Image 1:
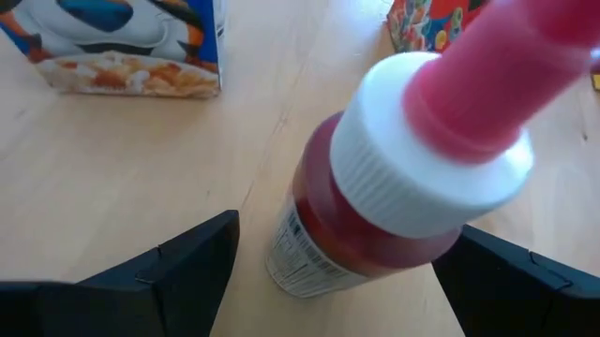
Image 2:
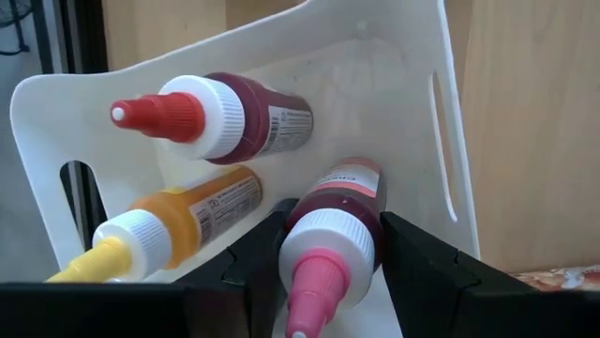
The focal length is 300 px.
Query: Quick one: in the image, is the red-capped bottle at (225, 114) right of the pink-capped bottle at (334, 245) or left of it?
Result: Left
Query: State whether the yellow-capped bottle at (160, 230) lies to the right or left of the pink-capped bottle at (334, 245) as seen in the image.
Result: Left
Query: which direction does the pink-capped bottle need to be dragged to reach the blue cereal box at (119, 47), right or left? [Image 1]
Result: Left
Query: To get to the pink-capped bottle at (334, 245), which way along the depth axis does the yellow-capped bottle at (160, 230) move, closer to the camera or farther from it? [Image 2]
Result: Closer
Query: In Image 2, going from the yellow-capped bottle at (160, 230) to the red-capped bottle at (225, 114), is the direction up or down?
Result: Up
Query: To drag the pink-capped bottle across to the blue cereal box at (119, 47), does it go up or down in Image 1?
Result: Up
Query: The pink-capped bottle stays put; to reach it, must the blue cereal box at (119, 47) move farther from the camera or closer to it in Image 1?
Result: Closer
